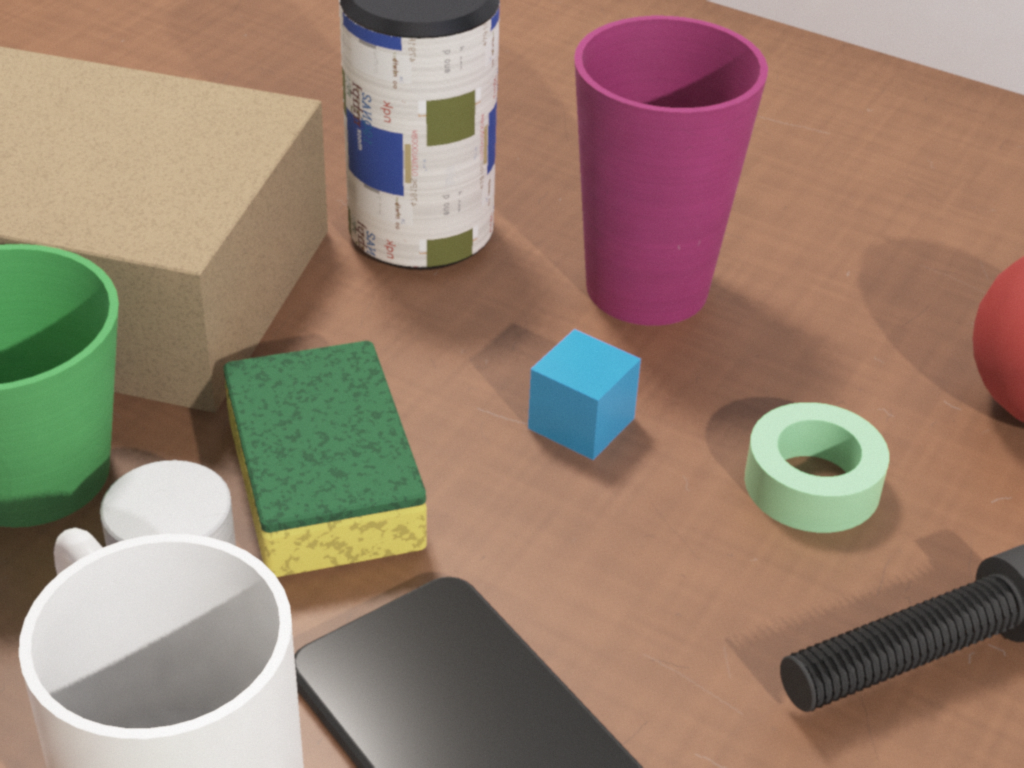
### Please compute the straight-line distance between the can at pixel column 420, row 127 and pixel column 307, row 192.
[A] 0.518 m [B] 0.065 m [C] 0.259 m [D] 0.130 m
[B] 0.065 m

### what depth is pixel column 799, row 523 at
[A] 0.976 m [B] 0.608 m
[B] 0.608 m

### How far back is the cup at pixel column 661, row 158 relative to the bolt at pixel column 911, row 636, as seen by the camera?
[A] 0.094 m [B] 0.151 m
[A] 0.094 m

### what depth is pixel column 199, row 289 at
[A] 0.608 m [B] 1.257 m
[A] 0.608 m

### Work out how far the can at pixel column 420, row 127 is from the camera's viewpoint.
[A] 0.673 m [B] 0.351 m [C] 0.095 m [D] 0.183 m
[A] 0.673 m

